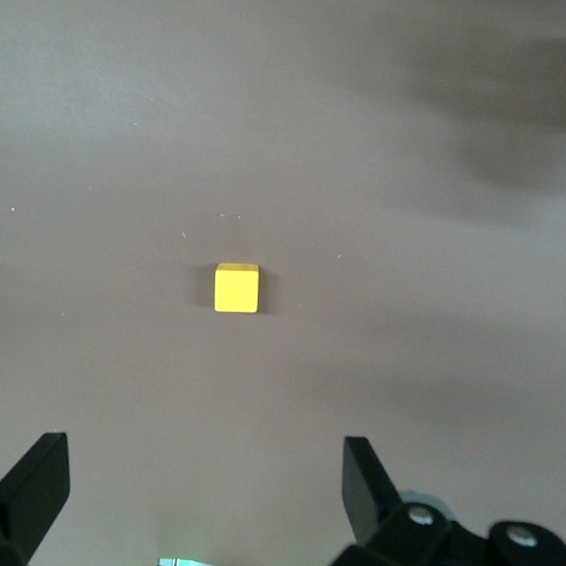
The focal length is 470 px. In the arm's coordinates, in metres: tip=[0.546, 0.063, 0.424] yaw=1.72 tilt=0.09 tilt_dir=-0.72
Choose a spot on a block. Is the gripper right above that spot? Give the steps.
Block: at (236, 289)
Going straight down, the gripper lands at: (251, 271)
Error right in the picture ≈ -0.017 m
Error up in the picture ≈ -0.022 m
Picture right, in the arm's axes = (cos(yaw), sin(yaw)) = (cos(1.72), sin(1.72)) = (-0.149, 0.989)
Picture up, in the arm's axes = (-sin(yaw), cos(yaw)) = (-0.989, -0.149)
Move = error right × picture right + error up × picture up = -0.017 × (-0.149, 0.989) + (-0.022) × (-0.989, -0.149) = (0.024, -0.014) m
Goal = tip + move = (0.546, 0.063) + (0.024, -0.014) = (0.570, 0.049) m
Length of the move = √(0.024² + (-0.014)²) = 0.028 m
Lined up (within 0.02 m)? 0.028 ≥ 0.02, so no
